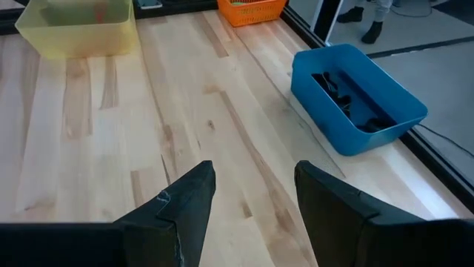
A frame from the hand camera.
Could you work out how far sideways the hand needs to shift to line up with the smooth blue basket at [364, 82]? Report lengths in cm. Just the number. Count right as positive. 21.5
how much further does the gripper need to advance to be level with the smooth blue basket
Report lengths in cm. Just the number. 32.9
